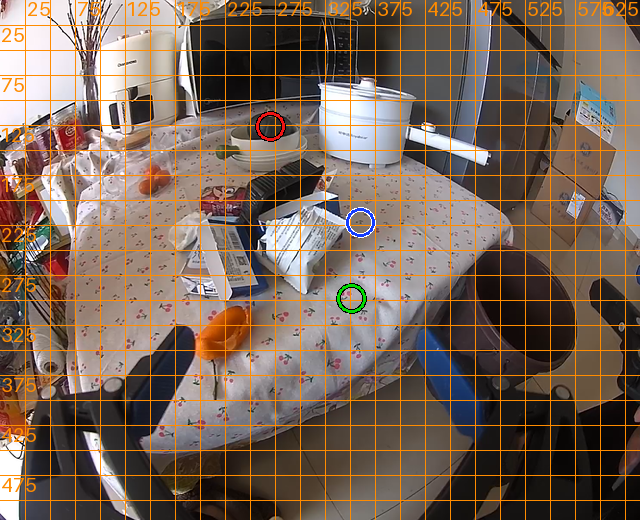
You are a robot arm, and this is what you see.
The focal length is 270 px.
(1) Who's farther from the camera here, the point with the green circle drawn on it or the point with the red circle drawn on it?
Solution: The point with the red circle drawn on it
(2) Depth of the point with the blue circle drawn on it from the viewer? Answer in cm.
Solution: 40 cm
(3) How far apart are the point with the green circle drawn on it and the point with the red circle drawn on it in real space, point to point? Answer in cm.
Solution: 39 cm
